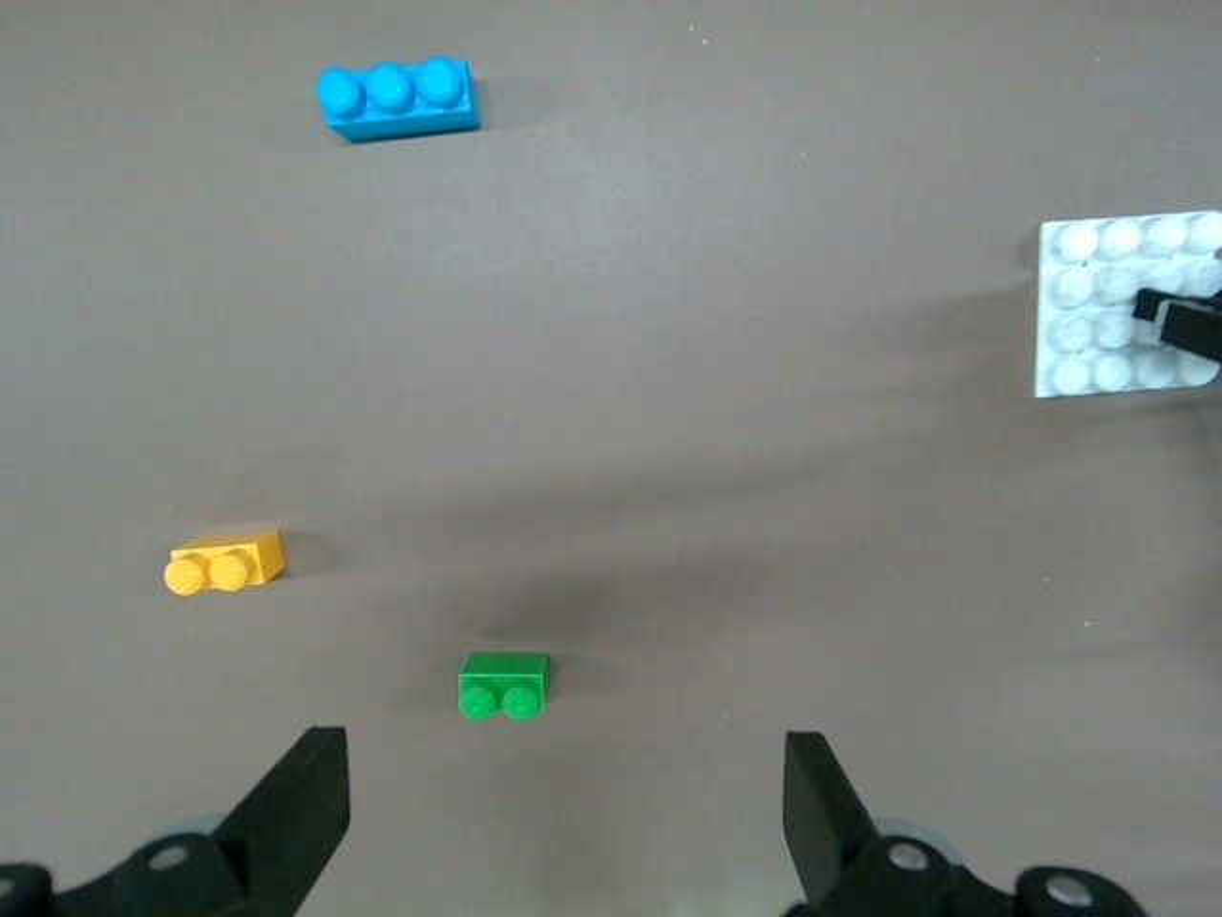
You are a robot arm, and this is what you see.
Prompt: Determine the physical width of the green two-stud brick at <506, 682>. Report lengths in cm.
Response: The width of the green two-stud brick at <506, 682> is 6.3 centimeters.

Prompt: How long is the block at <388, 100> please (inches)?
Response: Taking its longest dimension, the block at <388, 100> measures about 3.8 inches.

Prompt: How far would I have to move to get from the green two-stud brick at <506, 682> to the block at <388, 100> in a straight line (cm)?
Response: The segment joining the green two-stud brick at <506, 682> and the block at <388, 100> has a length of 40.3 centimeters.

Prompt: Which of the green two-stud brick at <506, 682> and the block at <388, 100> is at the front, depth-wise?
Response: Looking at the green two-stud brick at <506, 682> and the block at <388, 100>, the camera sits closer to the block.

